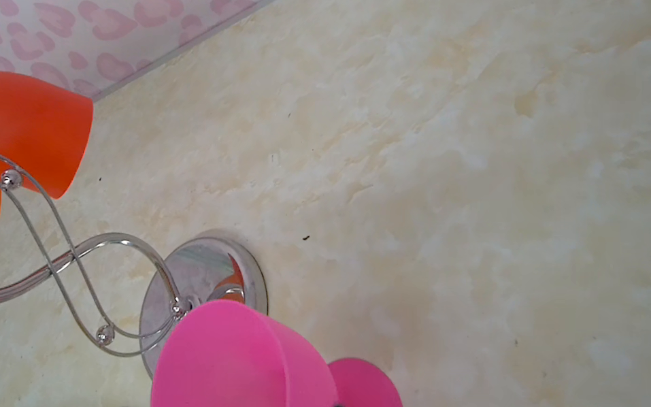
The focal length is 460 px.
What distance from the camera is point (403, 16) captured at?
1.521ft

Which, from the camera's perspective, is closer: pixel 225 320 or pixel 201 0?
pixel 225 320

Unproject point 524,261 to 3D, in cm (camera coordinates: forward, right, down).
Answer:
(34.7, 12.7, 3.4)

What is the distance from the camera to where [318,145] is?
1.488ft

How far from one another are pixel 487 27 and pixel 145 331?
0.410 meters

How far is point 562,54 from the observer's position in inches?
15.23

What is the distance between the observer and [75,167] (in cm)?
33.3

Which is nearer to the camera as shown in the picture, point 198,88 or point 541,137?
point 541,137

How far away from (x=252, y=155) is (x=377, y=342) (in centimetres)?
22.1

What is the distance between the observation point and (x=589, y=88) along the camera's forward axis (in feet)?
1.215

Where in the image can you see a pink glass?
(232, 400)

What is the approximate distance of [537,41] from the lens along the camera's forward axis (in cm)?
39.9

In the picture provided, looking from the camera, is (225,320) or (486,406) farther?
(486,406)

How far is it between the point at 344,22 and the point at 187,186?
0.801ft

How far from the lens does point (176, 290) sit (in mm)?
404

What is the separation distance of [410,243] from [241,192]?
18.2 cm

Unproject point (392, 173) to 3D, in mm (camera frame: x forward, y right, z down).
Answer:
(410, 52, -25)

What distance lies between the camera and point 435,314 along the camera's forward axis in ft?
1.172
